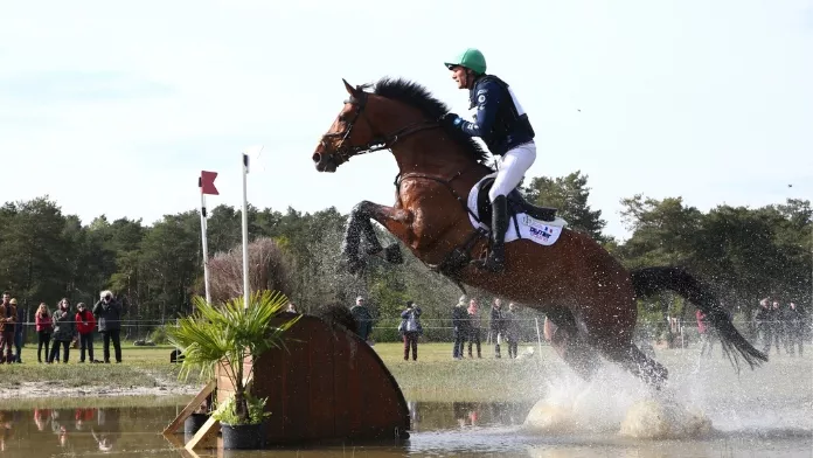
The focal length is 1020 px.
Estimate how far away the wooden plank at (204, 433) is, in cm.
800.0
